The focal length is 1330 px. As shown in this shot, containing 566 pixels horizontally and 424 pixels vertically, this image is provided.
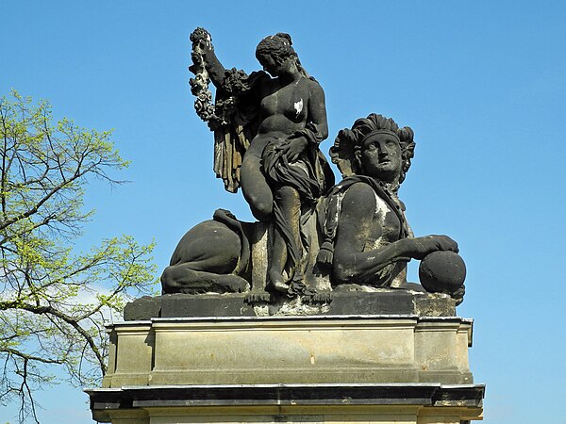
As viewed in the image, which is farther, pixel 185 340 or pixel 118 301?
pixel 118 301

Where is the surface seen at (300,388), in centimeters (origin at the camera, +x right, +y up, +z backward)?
(18, -181, -1360)

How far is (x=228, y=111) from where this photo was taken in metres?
15.8

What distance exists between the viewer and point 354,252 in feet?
47.9

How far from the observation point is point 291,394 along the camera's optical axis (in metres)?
13.6

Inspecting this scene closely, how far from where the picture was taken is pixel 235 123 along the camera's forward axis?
1588 centimetres

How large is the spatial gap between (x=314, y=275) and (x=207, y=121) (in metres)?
2.48

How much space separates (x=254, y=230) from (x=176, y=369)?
6.22 ft

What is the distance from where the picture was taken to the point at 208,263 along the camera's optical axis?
14805 millimetres

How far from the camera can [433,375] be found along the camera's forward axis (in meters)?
13.9

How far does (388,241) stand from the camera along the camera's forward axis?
48.9 feet

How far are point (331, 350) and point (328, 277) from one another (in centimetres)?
99

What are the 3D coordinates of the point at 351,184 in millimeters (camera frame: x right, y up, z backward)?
(777, 316, -15133)

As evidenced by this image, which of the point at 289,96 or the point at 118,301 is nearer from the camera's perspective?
the point at 289,96

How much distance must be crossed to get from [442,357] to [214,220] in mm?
3160

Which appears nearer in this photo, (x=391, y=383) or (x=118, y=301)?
(x=391, y=383)

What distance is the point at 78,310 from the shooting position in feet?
82.1

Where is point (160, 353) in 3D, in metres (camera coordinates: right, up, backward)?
(-1.31, -1.52, -14.29)

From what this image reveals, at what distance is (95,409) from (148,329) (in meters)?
1.03

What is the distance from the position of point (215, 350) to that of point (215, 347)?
42 mm

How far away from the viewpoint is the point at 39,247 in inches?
986
